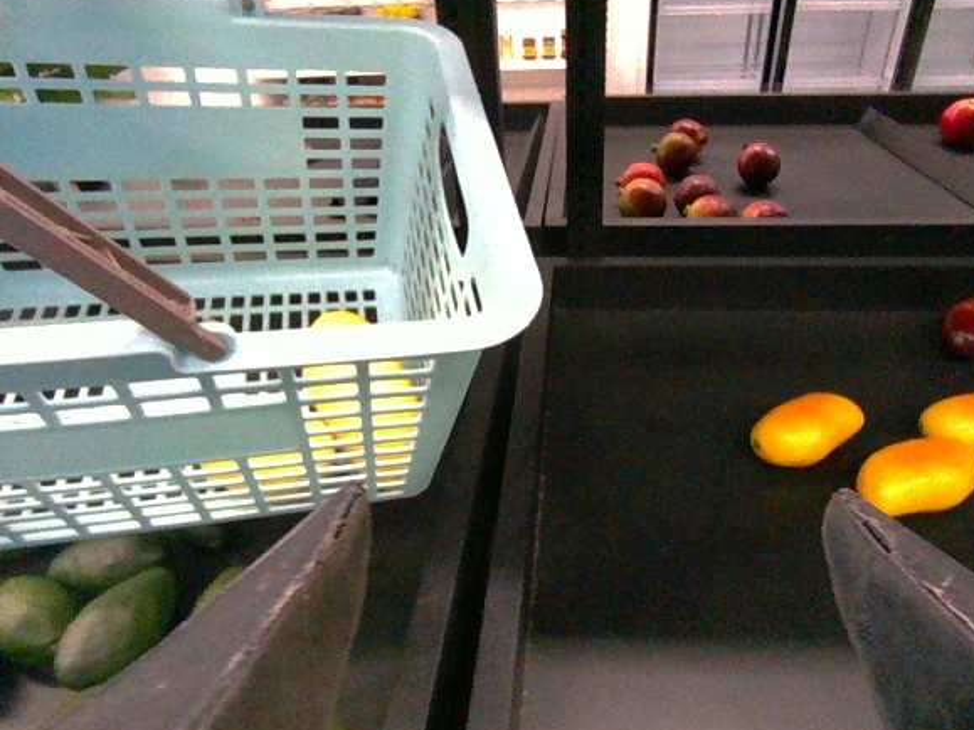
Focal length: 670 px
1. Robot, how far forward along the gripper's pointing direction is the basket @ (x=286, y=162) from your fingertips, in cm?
That'd be 38.6cm.
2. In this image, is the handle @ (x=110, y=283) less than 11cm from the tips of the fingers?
no
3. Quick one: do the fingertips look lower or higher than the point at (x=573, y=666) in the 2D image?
The fingertips are higher in the 2D image.
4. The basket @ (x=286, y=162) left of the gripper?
yes
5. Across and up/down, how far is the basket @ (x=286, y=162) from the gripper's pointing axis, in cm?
The gripper should go 18.2cm left and 4.2cm down.
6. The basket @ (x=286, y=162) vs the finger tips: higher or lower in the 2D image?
In the 2D image, the basket @ (x=286, y=162) appears higher than the finger tips.
